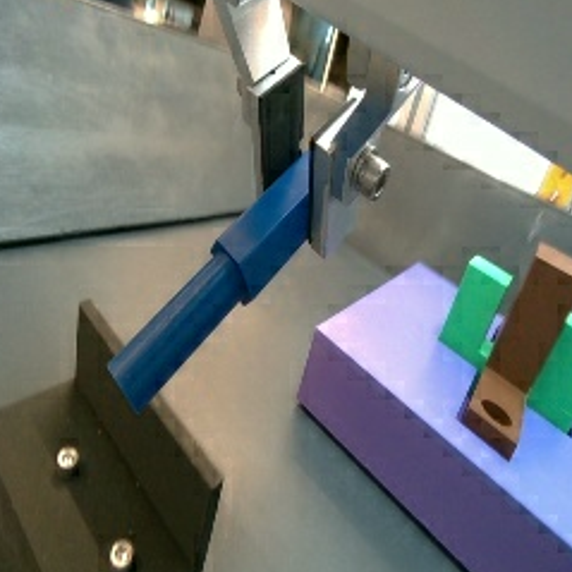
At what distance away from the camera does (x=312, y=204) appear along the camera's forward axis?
0.125m

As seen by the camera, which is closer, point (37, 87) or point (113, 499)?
point (113, 499)

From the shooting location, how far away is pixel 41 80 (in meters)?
0.356

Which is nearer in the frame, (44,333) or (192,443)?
(192,443)

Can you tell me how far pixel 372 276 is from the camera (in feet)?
1.713

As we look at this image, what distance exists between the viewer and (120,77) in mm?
423

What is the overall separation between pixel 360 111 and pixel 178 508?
0.152 m

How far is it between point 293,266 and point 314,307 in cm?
7.1

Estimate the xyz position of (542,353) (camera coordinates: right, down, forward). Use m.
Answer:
(0.177, 0.035, 0.258)

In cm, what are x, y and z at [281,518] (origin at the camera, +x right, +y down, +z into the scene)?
(-0.3, 10.0, 21.4)

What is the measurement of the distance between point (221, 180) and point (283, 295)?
0.582 ft

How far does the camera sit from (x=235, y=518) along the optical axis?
206mm

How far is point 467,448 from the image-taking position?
8.64 inches

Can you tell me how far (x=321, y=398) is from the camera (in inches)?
10.65

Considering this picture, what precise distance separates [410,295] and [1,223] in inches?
14.32

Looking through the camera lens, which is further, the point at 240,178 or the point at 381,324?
the point at 240,178

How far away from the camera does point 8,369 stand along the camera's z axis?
226mm

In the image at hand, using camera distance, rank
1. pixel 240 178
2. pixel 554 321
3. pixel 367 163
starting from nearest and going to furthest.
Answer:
pixel 367 163 < pixel 554 321 < pixel 240 178

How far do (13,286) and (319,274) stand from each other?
0.315 metres

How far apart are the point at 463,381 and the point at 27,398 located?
0.284 metres

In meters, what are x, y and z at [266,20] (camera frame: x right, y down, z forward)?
(-0.006, -0.063, 0.117)

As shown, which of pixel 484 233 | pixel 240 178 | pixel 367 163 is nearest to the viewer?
pixel 367 163

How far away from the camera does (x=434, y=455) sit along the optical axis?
0.740ft
